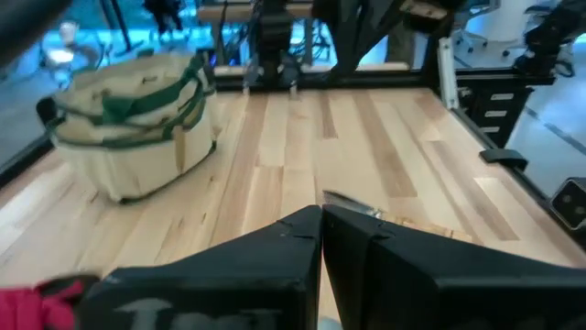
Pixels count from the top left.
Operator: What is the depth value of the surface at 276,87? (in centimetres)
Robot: 67 cm
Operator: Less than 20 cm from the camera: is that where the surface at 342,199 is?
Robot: no
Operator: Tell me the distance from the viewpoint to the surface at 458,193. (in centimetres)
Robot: 38 cm
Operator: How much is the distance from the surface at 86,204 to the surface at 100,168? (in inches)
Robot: 3 in
